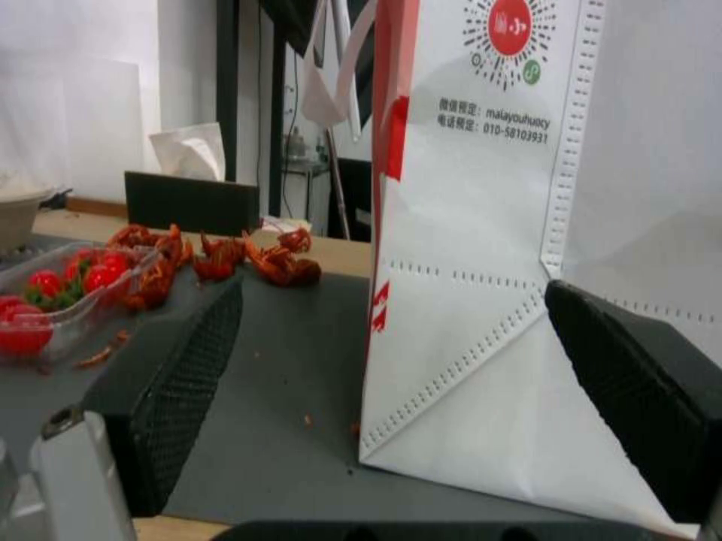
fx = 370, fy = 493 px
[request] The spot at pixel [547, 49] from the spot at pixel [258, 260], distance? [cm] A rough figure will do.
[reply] 42 cm
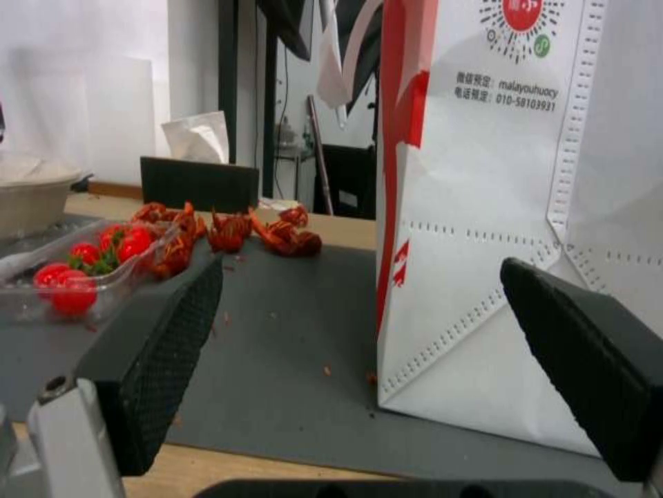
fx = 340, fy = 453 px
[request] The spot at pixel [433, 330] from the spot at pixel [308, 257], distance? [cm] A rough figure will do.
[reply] 32 cm
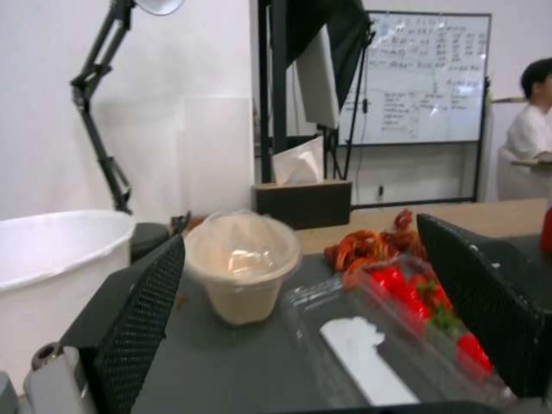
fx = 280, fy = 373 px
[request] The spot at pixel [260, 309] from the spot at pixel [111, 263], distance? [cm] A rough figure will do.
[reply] 16 cm
